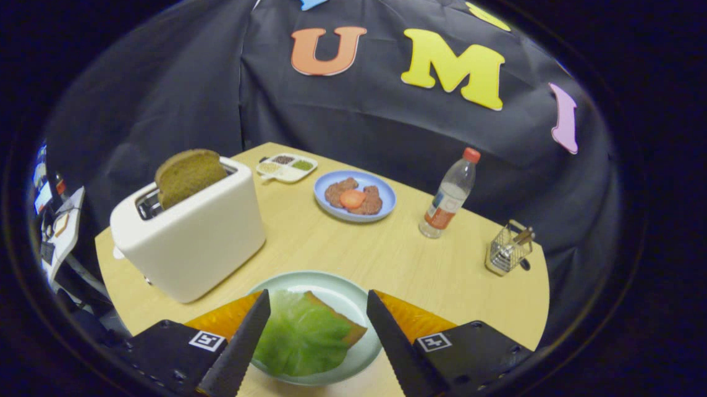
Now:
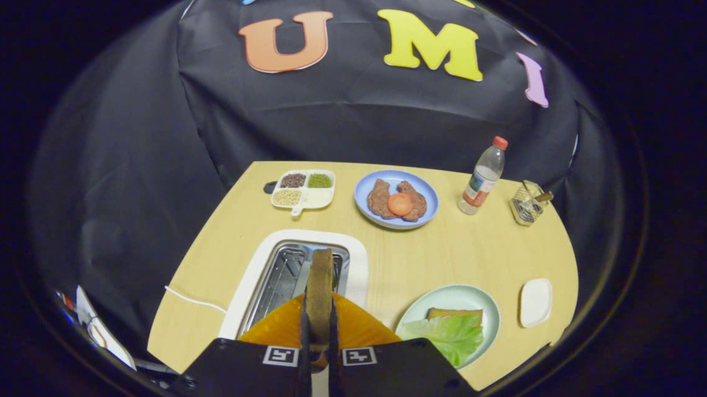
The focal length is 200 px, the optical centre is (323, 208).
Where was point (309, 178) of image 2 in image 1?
[296, 161]
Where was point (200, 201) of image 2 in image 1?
hidden
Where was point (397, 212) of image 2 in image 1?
[345, 203]
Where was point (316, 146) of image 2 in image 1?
[324, 144]
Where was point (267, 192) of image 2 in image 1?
[259, 161]
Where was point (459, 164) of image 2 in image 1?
hidden
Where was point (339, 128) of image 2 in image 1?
[347, 133]
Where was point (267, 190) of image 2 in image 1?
[261, 160]
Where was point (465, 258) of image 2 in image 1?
[389, 268]
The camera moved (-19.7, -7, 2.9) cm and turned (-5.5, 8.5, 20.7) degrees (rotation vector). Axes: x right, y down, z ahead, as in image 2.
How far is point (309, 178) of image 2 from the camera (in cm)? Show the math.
Match in image 1: (296, 161)
Lens distortion: too large to triangulate
Depth ~ 53.4 cm
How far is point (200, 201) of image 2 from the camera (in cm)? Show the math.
Match in image 1: hidden, so can't triangulate
Depth ~ 72.9 cm
